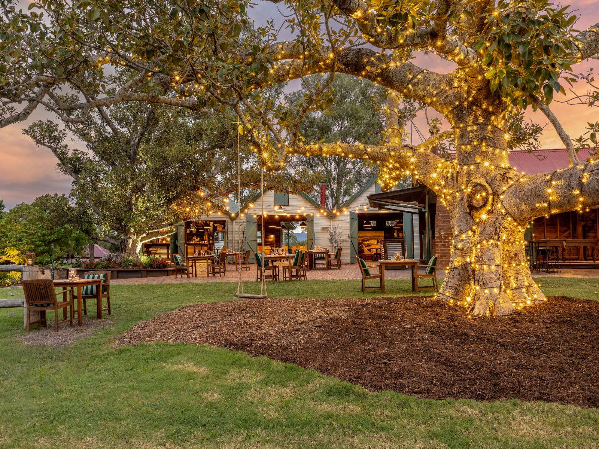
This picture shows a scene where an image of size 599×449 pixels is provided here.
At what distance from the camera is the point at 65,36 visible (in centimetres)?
470

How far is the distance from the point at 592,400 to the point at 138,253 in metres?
16.7

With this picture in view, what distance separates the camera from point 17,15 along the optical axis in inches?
175

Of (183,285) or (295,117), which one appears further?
(183,285)

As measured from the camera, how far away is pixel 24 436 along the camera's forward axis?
109 inches

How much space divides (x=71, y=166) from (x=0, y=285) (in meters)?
5.12

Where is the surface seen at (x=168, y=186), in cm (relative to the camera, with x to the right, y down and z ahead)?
(-502, -147, 1488)

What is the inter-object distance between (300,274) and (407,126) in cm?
576

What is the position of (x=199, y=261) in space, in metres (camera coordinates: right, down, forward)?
(-6.16, 2.28, 23.94)

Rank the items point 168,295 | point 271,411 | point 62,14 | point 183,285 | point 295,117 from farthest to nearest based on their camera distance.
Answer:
point 183,285 > point 168,295 > point 295,117 > point 62,14 > point 271,411

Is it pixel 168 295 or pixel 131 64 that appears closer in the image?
pixel 131 64

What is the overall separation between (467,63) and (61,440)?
5.52 m

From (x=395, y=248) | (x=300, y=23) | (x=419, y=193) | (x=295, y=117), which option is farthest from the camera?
(x=395, y=248)

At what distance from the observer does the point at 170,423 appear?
113 inches

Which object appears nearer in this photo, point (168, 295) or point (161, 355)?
point (161, 355)

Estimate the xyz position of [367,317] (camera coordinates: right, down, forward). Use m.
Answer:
(0.94, 1.28, 5.34)

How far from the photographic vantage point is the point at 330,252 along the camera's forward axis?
66.0ft

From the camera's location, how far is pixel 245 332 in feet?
17.3

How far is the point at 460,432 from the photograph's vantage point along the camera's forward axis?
8.42ft

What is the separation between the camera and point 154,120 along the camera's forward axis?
16062 millimetres

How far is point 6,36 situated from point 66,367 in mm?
3531

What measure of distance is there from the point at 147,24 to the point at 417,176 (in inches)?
188

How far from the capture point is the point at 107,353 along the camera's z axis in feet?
15.8
